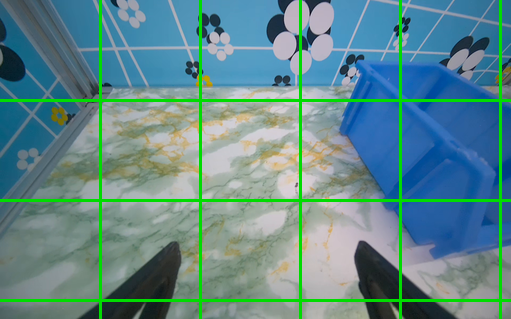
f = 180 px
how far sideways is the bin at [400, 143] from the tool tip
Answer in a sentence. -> The side-to-side move that centers the gripper on the bin at [400, 143] is 6.7 in right.
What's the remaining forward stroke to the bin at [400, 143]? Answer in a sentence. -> The approach depth from the fingertips to the bin at [400, 143] is about 5.4 in.
